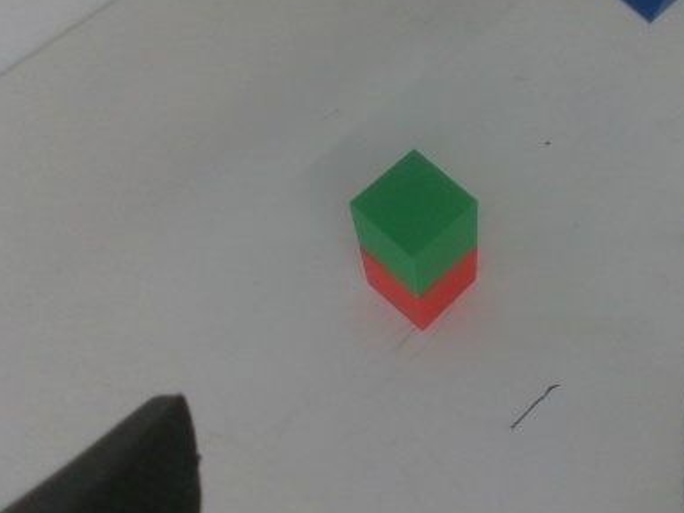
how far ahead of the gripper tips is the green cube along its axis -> 305 millimeters
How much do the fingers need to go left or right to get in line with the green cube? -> left by 9 millimeters
